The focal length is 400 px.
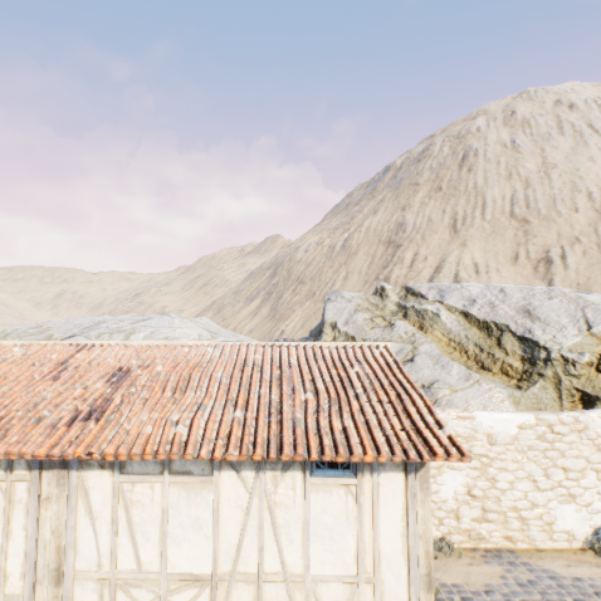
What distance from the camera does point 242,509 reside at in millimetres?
6164

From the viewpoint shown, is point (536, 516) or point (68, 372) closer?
point (68, 372)

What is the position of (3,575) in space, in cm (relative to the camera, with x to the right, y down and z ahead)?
(-458, 422, 584)

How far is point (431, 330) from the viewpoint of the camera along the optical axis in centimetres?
1605

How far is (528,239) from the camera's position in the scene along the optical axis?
4038 centimetres

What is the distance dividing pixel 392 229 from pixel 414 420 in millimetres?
48340

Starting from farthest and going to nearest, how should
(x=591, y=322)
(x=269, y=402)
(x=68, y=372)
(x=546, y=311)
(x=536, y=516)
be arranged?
(x=546, y=311), (x=591, y=322), (x=536, y=516), (x=68, y=372), (x=269, y=402)

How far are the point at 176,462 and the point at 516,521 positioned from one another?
7.95 meters

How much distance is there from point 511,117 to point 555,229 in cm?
3345

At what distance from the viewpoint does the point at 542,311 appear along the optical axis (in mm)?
14648

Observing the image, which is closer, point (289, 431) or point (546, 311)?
point (289, 431)

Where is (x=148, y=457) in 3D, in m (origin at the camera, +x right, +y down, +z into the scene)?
(-2.07, 2.12, 5.31)

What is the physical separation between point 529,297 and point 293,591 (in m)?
13.5

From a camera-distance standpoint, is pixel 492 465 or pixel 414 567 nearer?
pixel 414 567

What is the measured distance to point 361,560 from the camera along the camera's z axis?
6173 mm

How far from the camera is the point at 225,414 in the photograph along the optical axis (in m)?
6.32

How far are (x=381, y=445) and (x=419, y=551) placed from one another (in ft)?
6.59

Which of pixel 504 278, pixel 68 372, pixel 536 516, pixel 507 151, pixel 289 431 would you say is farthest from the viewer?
pixel 507 151

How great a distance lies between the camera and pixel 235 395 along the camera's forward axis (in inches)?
277

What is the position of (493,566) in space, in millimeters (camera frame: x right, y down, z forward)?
(3932, 5477, 8613)

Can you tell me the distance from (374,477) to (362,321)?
11.4m

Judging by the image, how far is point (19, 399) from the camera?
651 centimetres

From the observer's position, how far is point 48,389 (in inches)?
271
